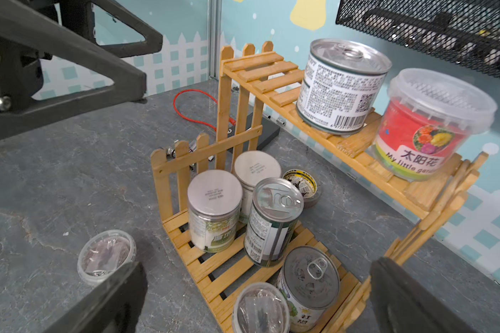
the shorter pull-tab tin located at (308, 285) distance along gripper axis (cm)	14
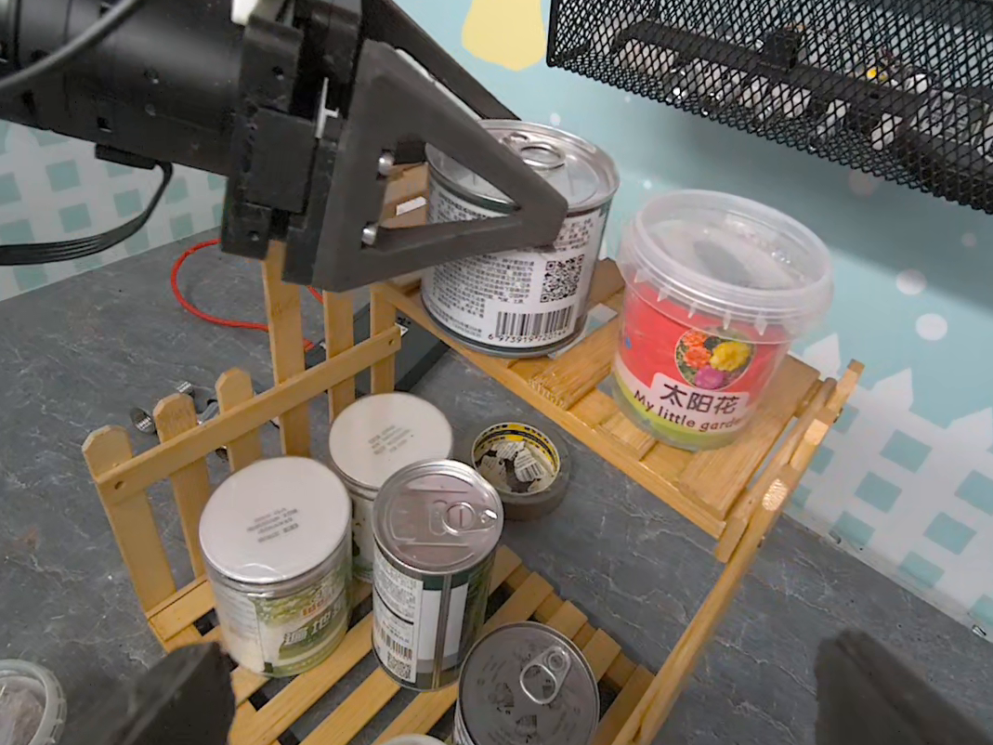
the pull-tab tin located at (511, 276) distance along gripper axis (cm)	16
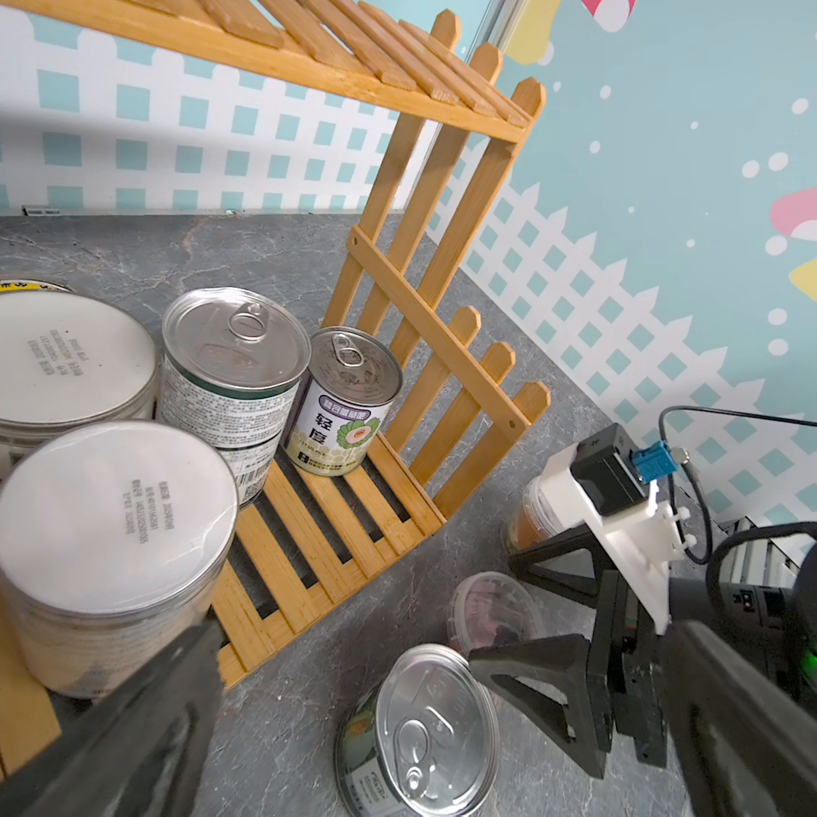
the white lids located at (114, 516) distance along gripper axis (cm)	8
